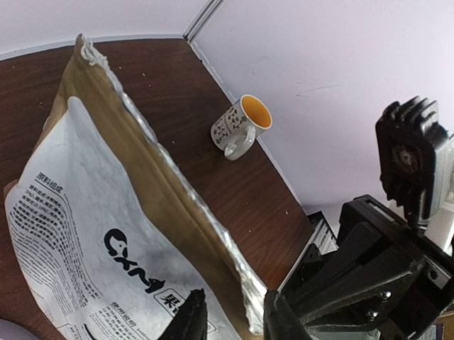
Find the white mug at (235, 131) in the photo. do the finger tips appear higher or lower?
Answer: lower
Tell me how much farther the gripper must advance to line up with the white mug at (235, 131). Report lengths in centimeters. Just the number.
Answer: 41.7
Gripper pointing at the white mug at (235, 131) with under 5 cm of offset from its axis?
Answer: yes
